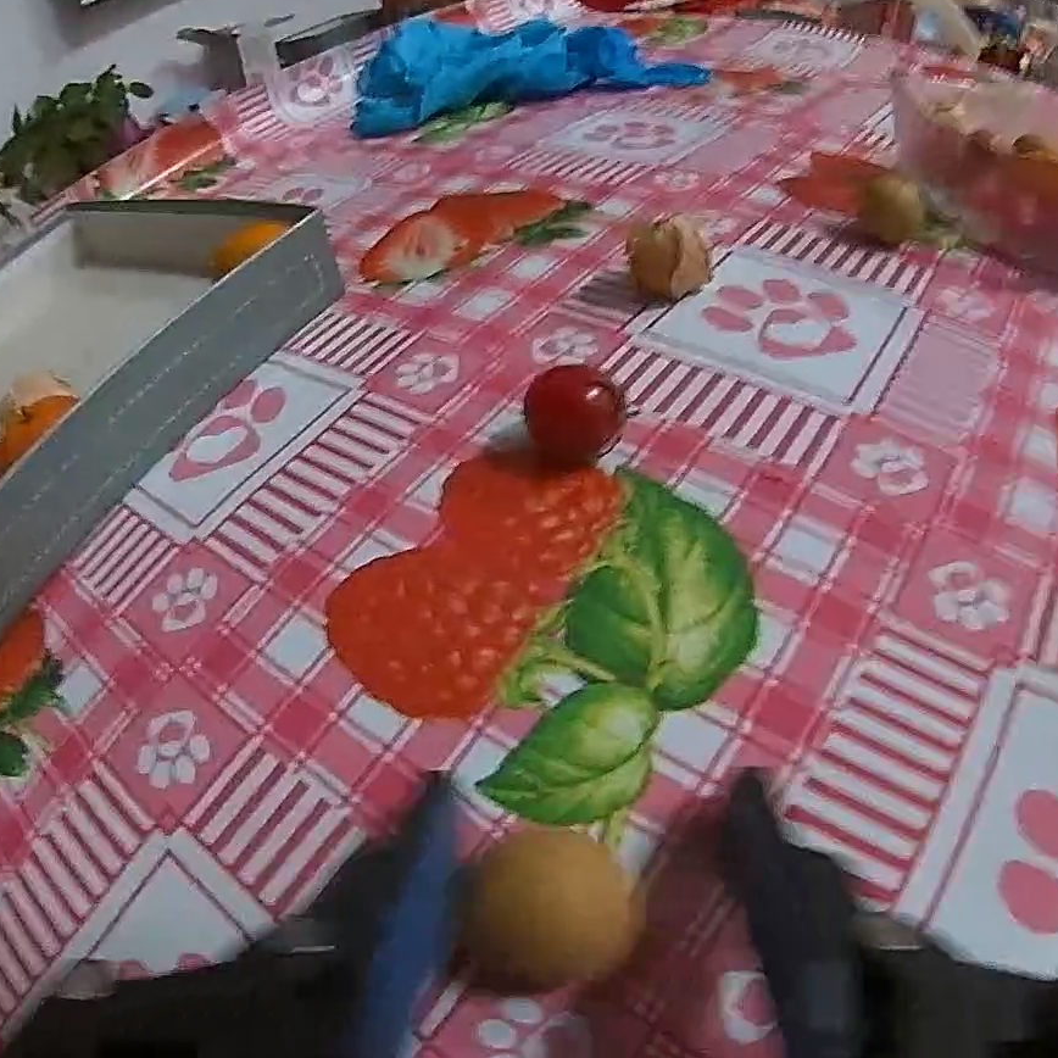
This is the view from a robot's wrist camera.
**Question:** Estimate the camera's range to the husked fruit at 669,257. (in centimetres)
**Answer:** 20.6

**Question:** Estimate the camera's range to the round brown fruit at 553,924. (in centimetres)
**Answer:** 10.3

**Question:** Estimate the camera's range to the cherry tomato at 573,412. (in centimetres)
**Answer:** 16.9

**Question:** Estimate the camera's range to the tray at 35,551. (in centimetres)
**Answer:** 16.9

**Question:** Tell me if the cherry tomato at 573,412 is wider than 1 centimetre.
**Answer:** Yes.

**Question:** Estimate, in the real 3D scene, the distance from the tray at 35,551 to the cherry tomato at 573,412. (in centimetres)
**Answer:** 15.5

